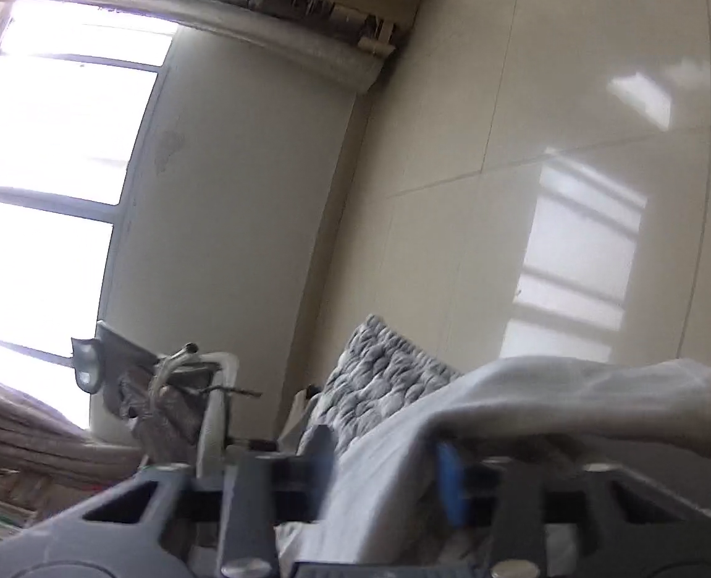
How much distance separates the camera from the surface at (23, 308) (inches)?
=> 76.3
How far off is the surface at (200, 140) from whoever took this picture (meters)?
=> 2.041
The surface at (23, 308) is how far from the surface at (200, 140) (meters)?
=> 1.257
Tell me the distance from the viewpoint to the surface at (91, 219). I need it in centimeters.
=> 195.5
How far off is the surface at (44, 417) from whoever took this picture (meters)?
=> 1.767
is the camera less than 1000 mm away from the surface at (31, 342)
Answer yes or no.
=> no
